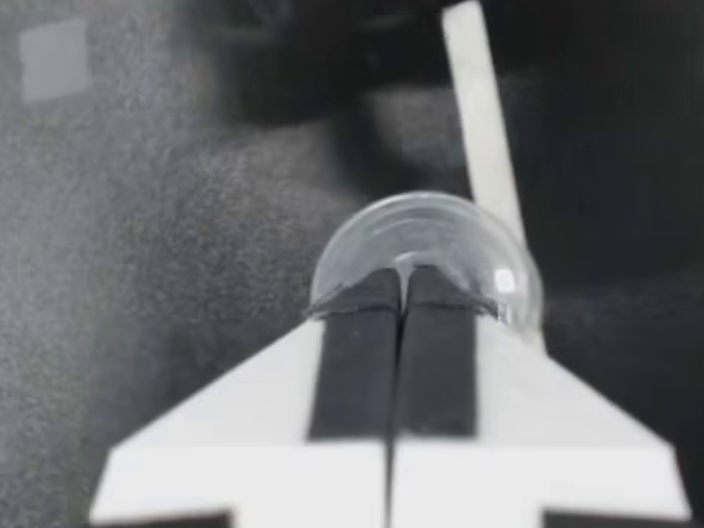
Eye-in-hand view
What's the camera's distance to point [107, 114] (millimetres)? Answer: 268 millimetres.
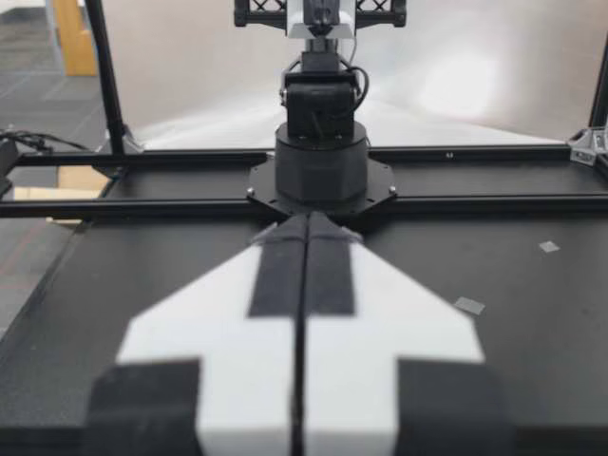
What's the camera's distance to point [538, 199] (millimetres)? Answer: 822 millimetres.
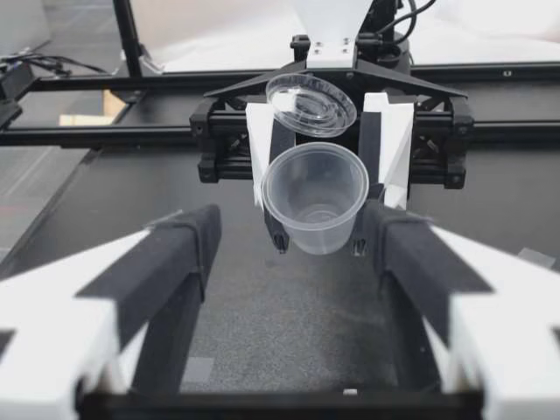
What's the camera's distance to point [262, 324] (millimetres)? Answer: 431 millimetres.
